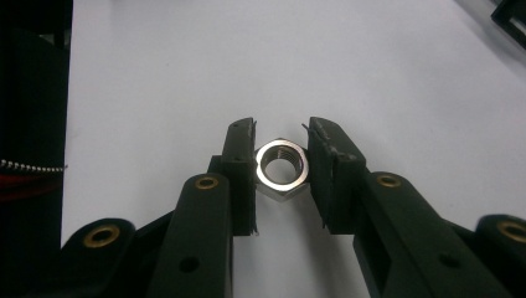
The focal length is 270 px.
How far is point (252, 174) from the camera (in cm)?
8.1
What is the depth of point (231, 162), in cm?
7.8
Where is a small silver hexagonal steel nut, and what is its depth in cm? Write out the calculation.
Pixel: (279, 149)
Opposite edges: (282, 139), (282, 201)
Size in the image = 201 - 139 = 62 px
Physical size ≈ 2.3 cm
Distance from the camera = focal length × physical size / size in the image = 270 × 2.3 / 62 = 10.0 cm
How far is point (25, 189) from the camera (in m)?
0.144
